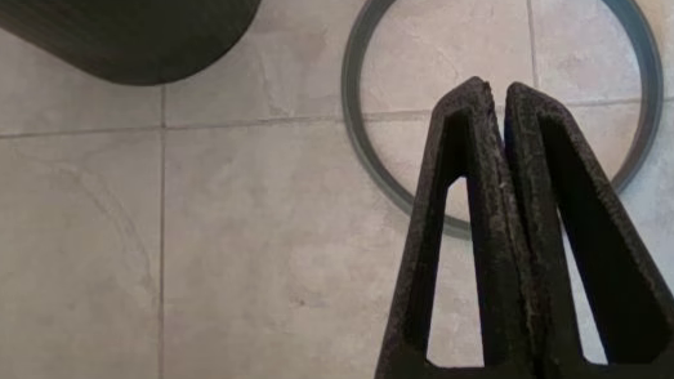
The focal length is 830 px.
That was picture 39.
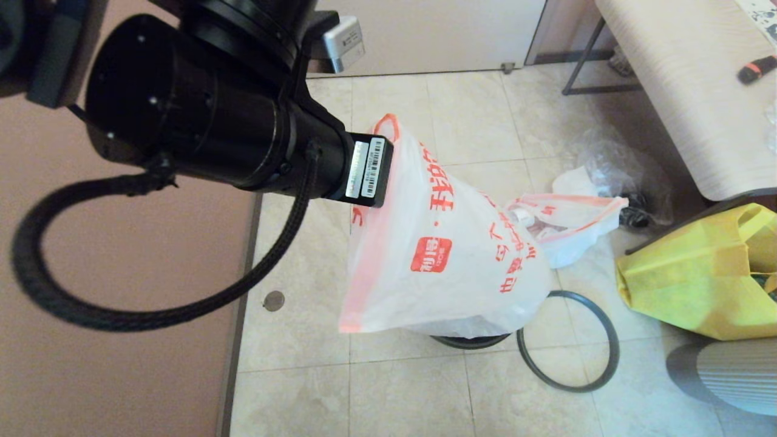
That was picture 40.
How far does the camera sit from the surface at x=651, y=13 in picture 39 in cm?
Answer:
65.0 centimeters.
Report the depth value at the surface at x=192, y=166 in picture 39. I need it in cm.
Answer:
68.4 centimeters.
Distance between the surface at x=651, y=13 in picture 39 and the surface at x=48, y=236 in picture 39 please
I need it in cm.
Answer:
51.7 centimeters.
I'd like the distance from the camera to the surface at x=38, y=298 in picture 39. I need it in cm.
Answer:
68.6 centimeters.
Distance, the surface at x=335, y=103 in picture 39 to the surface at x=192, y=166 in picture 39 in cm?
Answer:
12.5 centimeters.
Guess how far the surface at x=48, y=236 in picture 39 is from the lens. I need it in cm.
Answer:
69.2 centimeters.
